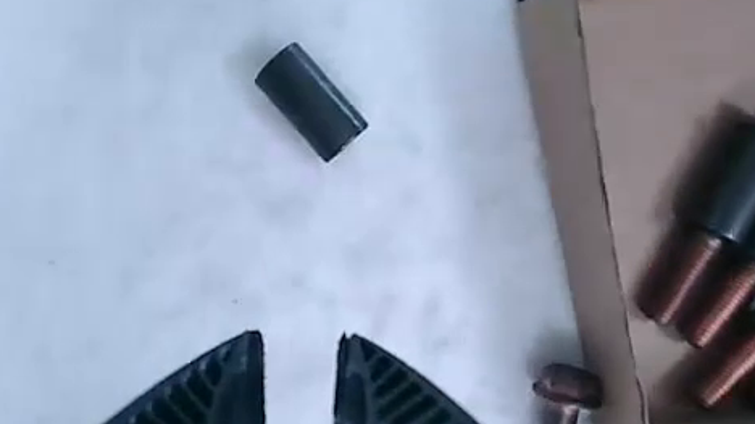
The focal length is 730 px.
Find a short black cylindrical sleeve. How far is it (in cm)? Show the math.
Position in the image: (310, 103)
Endpoints: (273, 58), (348, 144)
Size in pixels = sqrt((348 - 273)^2 + (144 - 58)^2) = 114 px
Actual size ≈ 3.4 cm
Depth = focal length * actual size / size in pixels = 730 * 3.4 / 114 = 21.8 cm
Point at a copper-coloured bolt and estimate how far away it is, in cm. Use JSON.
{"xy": [563, 392], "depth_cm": 23.2}
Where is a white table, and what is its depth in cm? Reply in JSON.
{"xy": [70, 244], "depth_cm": 23.3}
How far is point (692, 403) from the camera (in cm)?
24.7
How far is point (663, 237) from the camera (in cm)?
24.3
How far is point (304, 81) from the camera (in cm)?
22.0
